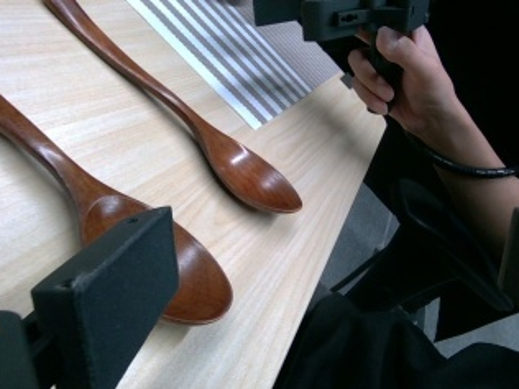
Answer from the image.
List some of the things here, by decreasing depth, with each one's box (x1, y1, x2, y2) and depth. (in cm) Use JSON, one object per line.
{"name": "black chair", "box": [347, 179, 514, 315], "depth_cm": 44.3}
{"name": "gray striped placemat", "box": [126, 0, 340, 130], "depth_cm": 32.7}
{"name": "brown wooden spoon", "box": [44, 0, 302, 213], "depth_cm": 20.9}

